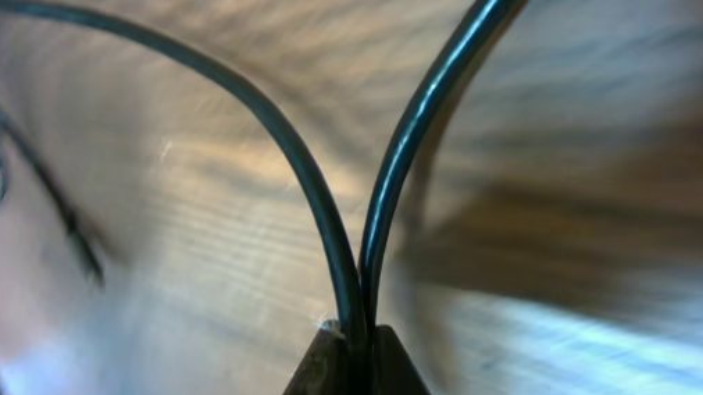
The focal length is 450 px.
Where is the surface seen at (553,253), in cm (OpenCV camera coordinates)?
(3.8, 1.1, 8.4)

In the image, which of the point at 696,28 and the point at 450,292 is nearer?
the point at 696,28

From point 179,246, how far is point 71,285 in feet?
0.498

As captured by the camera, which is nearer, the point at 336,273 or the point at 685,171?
the point at 685,171

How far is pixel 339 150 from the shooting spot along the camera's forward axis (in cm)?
10.6

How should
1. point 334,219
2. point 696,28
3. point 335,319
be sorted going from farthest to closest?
point 335,319 > point 334,219 > point 696,28

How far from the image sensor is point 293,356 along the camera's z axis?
155mm

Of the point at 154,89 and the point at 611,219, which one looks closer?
the point at 611,219

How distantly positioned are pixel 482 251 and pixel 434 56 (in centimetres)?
4.1

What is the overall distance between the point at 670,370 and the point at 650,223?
29mm

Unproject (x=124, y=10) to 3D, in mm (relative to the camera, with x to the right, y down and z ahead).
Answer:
(-68, -56, 134)

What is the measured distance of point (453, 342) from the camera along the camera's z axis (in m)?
0.109

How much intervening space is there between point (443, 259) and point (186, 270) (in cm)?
11.5

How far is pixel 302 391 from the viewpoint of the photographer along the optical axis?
67mm

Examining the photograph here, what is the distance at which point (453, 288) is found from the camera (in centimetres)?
10.2

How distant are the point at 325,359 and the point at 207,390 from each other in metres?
0.164

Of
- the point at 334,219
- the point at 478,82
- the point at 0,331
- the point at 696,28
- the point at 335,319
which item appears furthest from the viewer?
the point at 0,331

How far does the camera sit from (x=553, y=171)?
0.255ft

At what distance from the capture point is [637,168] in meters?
0.070

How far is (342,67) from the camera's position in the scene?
0.314ft

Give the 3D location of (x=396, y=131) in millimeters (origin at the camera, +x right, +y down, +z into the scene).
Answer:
(9, -13, 91)

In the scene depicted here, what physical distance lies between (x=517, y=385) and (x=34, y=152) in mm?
240

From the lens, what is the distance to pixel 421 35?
0.082m
